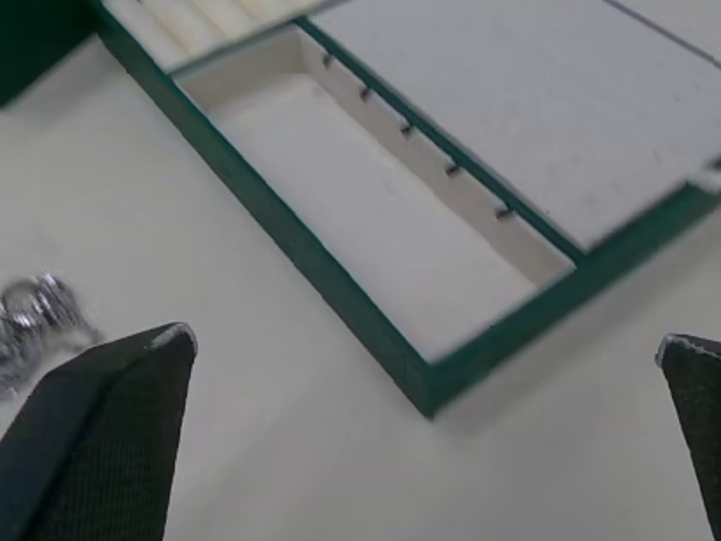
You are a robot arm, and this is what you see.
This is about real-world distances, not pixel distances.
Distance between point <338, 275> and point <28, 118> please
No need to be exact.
About 15 cm
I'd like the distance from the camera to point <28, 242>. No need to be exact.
About 22 cm
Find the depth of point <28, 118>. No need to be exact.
About 26 cm
